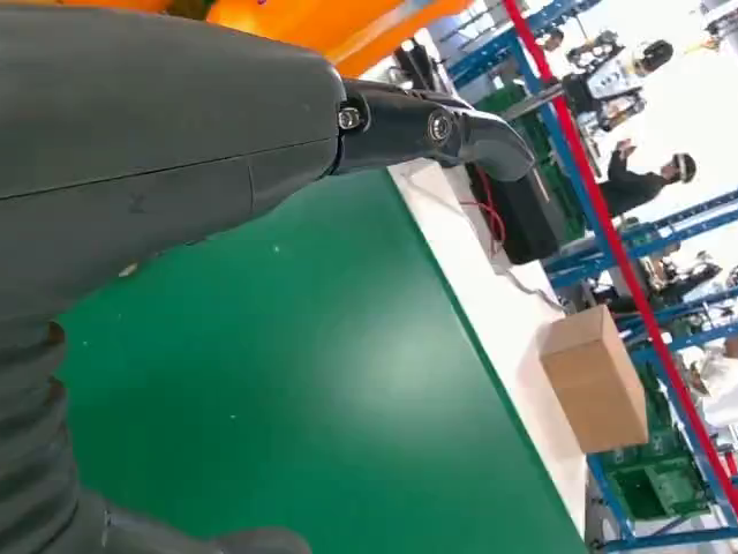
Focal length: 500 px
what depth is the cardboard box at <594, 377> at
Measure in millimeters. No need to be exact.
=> 864 millimeters
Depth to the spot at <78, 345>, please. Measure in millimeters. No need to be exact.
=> 267 millimeters
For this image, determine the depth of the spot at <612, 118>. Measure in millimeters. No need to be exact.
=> 3417 millimeters
